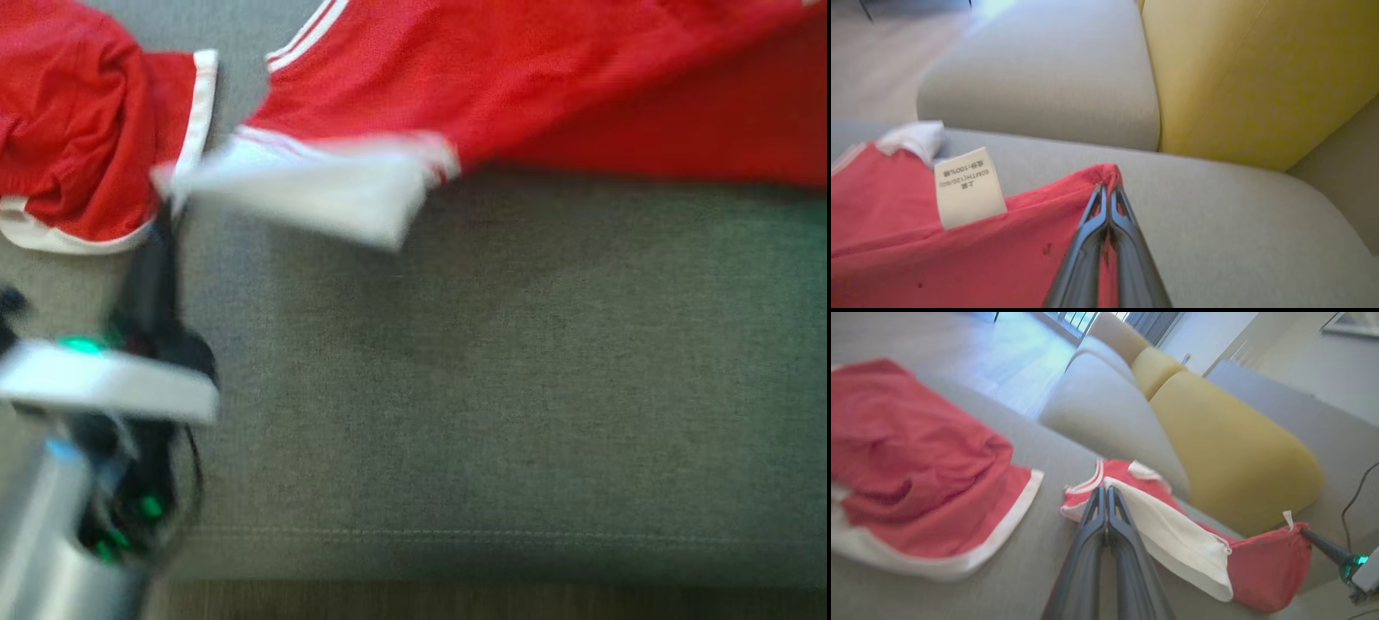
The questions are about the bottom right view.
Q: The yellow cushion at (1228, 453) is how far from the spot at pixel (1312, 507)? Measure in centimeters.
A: 34.6 centimeters
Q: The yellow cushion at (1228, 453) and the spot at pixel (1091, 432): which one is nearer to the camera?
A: the spot at pixel (1091, 432)
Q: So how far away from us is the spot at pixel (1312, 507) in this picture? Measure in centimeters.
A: 71.2 centimeters
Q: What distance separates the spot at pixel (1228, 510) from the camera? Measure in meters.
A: 0.731 meters
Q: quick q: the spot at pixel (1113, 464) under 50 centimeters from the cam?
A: yes
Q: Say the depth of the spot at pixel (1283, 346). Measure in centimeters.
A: 147.6 centimeters
